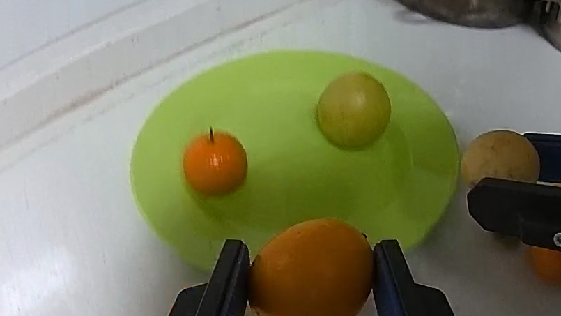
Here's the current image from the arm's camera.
Operator: I'm curious, is the green fruit at (355, 111) narrower than 10cm?
[A] No
[B] Yes
Robot: [B]
Operator: Moving the green fruit at (355, 111) toward the orange at (313, 277): up or down, as seen in the picture?
[A] up
[B] down
Robot: [B]
Operator: Moving the green plate at (390, 190) so it sits at the orange at (313, 277): farther from the camera, or closer to the camera?
[A] farther
[B] closer
Robot: [B]
Operator: Considering only horizontal position, should the green plate at (390, 190) be moved right or left to be centred in the frame?
[A] left
[B] right
Robot: [A]
Operator: Considering only the image's vertical axis, to reach the green plate at (390, 190), which way does the green fruit at (355, 111) need to move?
[A] up
[B] down
Robot: [B]
Operator: Which is it for the orange at (313, 277) to reach the green fruit at (355, 111): farther from the camera, or closer to it?
[A] farther
[B] closer
Robot: [A]
